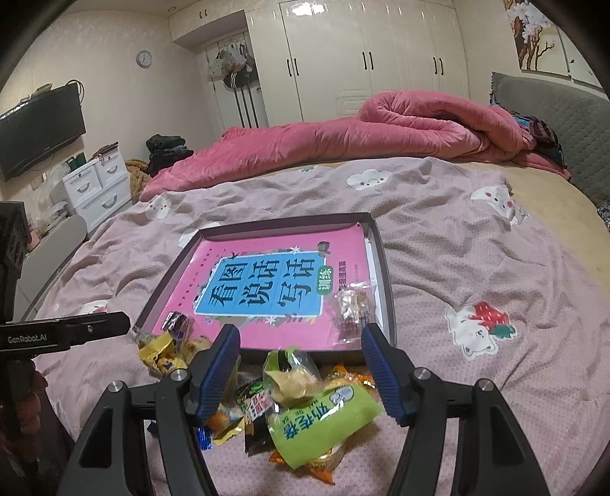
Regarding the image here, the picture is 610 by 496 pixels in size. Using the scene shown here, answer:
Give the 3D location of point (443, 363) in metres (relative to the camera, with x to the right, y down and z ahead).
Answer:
(0.125, 0.086, 0.167)

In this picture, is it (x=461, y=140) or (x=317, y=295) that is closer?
(x=317, y=295)

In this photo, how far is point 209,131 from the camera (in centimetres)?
273.4

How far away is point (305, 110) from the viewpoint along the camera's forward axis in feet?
7.107

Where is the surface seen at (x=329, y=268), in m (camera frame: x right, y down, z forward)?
(0.035, 0.002, 0.305)

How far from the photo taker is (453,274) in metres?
0.252

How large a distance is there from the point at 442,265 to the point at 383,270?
0.289 feet

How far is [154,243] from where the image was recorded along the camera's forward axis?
445mm

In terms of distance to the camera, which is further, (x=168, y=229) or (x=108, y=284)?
(x=168, y=229)

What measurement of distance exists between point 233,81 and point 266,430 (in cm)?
361.2

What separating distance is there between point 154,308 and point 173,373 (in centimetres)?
26.2

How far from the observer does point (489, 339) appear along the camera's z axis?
17.6cm

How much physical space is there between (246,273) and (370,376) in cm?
21.9

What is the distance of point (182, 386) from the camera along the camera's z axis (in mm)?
68

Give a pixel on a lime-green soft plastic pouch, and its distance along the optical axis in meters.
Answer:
(324, 422), 0.134 meters

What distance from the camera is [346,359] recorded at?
0.191m

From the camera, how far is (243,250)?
0.375 m

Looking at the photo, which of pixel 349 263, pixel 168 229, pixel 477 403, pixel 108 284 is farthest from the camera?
pixel 168 229
